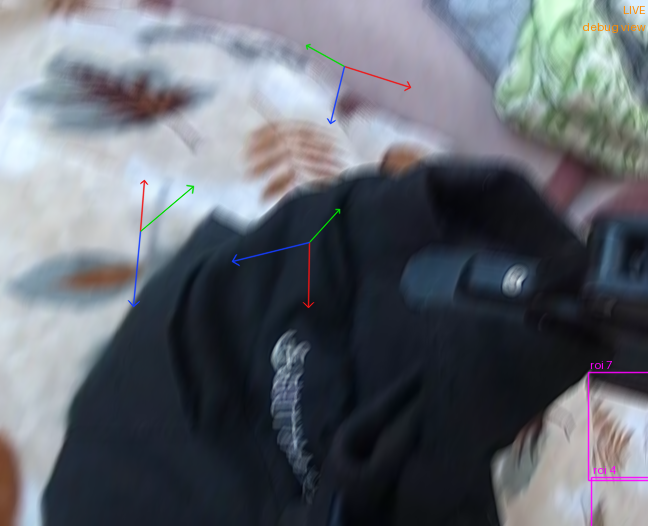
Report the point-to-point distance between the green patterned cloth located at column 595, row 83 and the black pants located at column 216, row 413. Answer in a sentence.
The Euclidean distance from the green patterned cloth located at column 595, row 83 to the black pants located at column 216, row 413 measures 559 millimetres.
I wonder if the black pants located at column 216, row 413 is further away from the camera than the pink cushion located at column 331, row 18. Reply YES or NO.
NO
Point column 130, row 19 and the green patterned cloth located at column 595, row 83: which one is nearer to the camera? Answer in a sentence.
Comparing point column 130, row 19 and the green patterned cloth located at column 595, row 83, the smaller distance from the camera belongs to point column 130, row 19.
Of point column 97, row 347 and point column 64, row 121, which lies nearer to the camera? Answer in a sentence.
Out of point column 97, row 347 and point column 64, row 121, closest to the camera is point column 97, row 347.
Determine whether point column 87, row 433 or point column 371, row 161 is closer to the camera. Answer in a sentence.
Of point column 87, row 433 and point column 371, row 161, the camera is closer to point column 87, row 433.
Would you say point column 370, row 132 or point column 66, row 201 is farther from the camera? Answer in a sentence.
Comparing how far point column 370, row 132 and point column 66, row 201 are from the camera, the farther is point column 370, row 132.
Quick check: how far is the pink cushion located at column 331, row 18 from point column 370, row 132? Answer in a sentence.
The estimated distance from point column 370, row 132 to the pink cushion located at column 331, row 18 is 177 millimetres.
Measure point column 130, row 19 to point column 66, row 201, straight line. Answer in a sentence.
In the real scene, point column 130, row 19 and point column 66, row 201 are separated by 294 millimetres, point to point.
